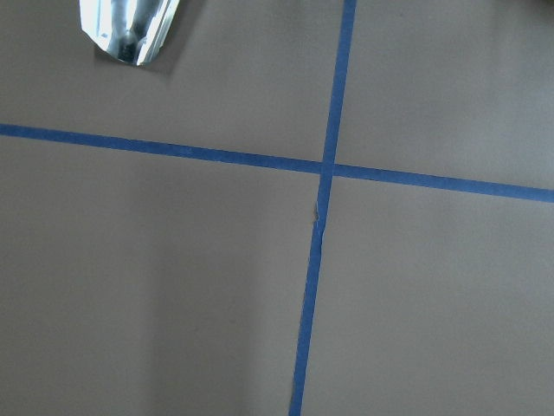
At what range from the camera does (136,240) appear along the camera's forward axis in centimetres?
34.5

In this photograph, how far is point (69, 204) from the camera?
347 millimetres

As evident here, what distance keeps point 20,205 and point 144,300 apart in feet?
0.449

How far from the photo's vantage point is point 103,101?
34.3 centimetres

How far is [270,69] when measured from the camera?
0.334 metres

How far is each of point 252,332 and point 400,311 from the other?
0.413 feet

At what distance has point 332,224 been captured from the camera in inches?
13.21

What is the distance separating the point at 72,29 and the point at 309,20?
20.3 cm

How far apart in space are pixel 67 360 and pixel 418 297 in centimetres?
30.9

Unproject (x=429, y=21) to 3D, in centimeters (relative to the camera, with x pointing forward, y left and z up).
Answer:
(32.6, -12.4, 15.1)

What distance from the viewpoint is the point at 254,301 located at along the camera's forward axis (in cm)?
34.1

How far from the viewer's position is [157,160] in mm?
342

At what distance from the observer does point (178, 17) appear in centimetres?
33.7

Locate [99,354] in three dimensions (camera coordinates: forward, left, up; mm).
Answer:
(350, 156, -129)

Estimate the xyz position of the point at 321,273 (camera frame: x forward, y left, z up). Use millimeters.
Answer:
(337, -37, -56)

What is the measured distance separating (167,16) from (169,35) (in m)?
0.019

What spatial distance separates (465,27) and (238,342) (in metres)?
0.322

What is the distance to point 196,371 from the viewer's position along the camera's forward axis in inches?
13.60
